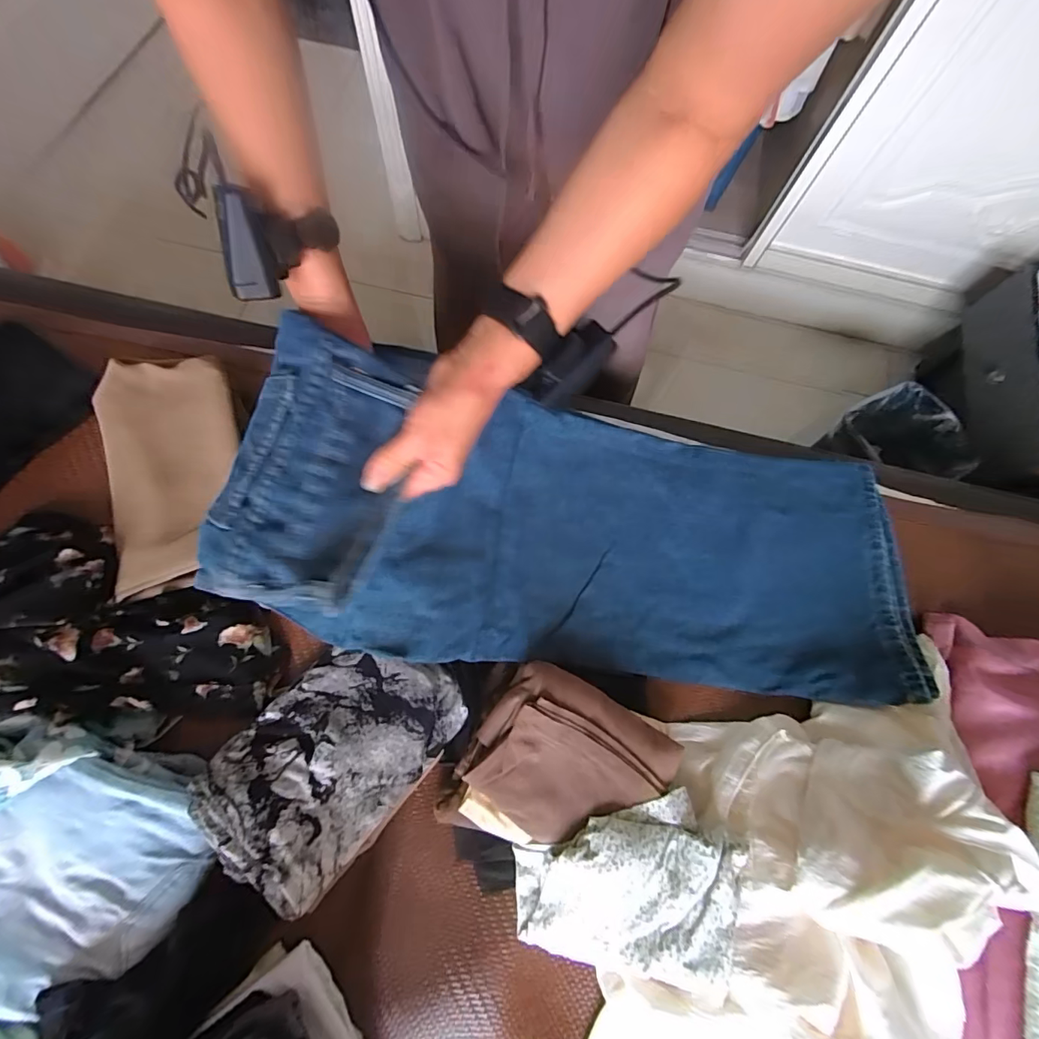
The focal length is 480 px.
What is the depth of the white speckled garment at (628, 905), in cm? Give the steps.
Endpoints: (515, 890), (739, 890)
Actual size: about 22.1 cm
Size in the image = 739 - 515 = 224 px
Depth = focal length * actual size / size in the image = 480 * 22.1 / 224 = 47.4 cm
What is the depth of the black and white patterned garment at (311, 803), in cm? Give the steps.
Endpoints: (437, 665), (238, 883)
Actual size: about 30.5 cm
Size in the image = sqrt((437 - 238)^2 + (883 - 665)^2) = 295 px
Depth = focal length * actual size / size in the image = 480 * 30.5 / 295 = 49.6 cm
